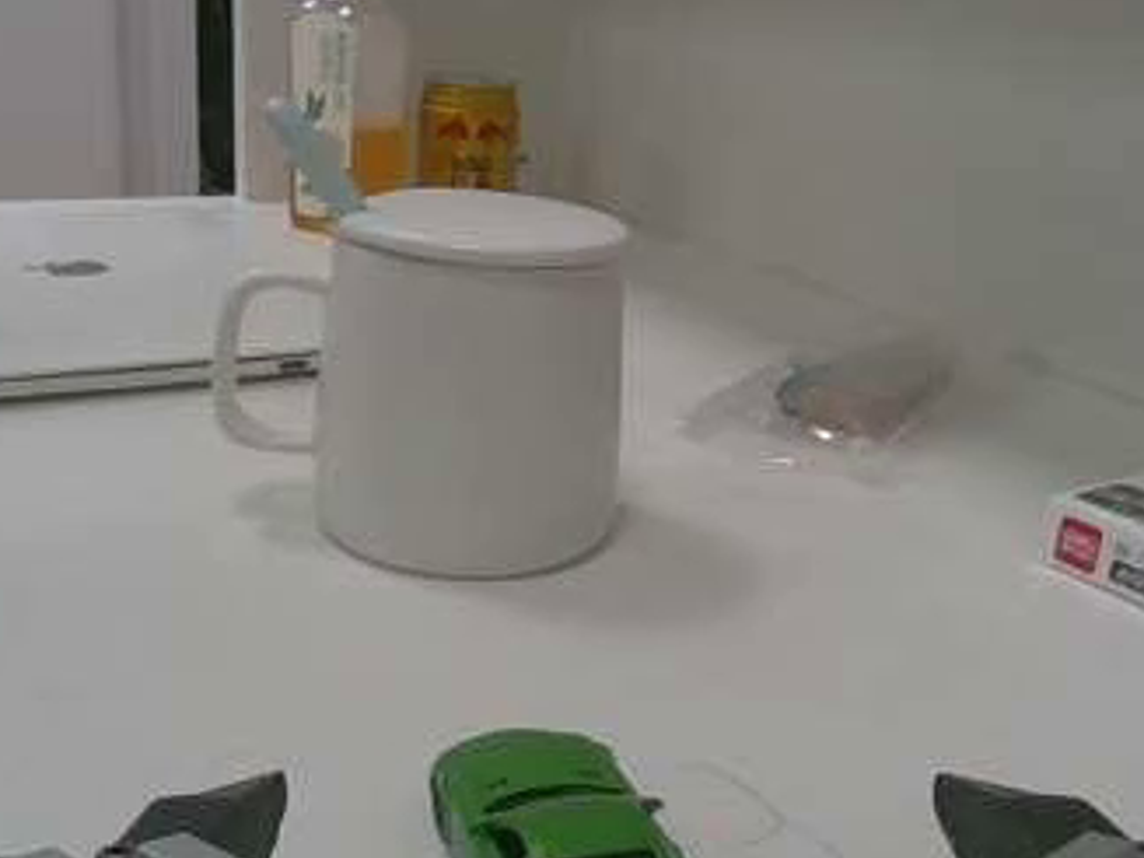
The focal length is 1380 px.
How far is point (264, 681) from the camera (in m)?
0.327
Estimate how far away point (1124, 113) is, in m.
0.588
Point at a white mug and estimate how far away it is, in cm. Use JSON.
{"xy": [467, 383], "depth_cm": 36.9}
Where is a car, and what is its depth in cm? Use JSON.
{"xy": [572, 831], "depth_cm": 23.6}
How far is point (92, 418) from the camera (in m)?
0.491
